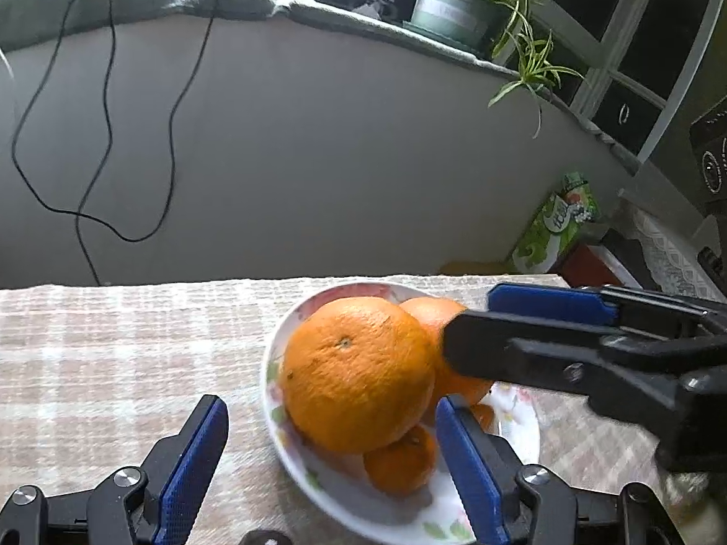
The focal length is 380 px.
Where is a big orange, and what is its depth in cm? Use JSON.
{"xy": [356, 377], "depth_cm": 15.5}
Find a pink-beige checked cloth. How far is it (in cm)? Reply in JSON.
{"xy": [77, 380], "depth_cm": 17.9}
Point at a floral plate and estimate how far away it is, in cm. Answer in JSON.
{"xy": [428, 519], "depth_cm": 16.4}
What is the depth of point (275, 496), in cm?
17.6
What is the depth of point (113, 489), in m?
0.067
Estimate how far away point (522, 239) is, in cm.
88.1
